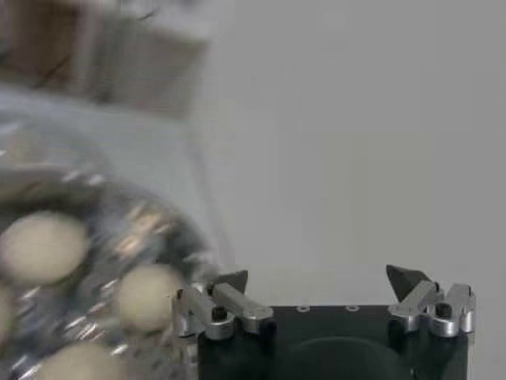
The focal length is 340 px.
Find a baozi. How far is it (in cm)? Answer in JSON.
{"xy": [41, 249], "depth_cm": 34.4}
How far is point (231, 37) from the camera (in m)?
0.727
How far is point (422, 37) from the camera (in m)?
0.393
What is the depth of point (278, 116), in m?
0.593
